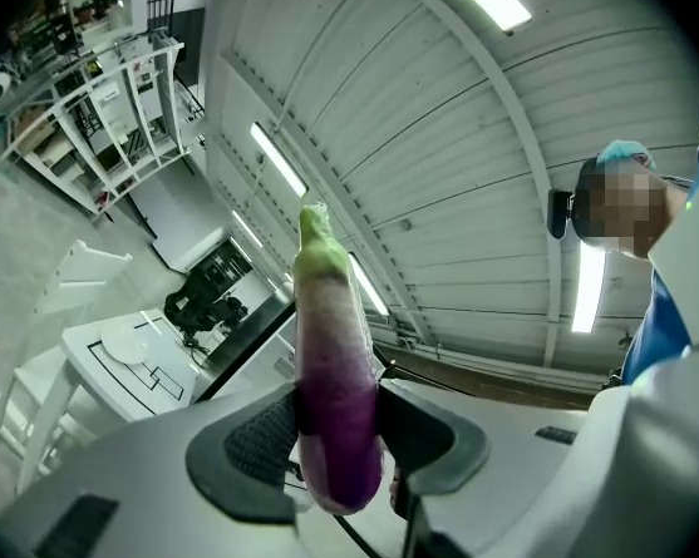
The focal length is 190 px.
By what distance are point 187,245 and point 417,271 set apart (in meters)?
5.67

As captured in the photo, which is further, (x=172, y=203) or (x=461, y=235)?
(x=172, y=203)

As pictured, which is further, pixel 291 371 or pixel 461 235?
pixel 461 235

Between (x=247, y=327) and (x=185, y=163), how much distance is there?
21.836ft

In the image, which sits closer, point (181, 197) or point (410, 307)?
point (410, 307)

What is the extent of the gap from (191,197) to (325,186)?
15.313 ft

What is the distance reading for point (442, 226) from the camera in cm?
189.8

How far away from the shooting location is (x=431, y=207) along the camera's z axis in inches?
72.53

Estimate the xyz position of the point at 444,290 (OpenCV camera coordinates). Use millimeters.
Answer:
(1303, 144, 2465)

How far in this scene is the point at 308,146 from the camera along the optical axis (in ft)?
6.84

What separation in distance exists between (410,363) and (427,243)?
2.38 m

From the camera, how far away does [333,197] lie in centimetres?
232.7

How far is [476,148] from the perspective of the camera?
1207 millimetres

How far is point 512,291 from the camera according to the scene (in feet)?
5.79

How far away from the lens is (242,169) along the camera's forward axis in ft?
10.96

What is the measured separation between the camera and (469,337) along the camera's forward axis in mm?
2723

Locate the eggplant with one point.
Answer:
(339, 350)

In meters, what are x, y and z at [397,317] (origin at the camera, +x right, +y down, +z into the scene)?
(0.958, 0.772, 3.710)
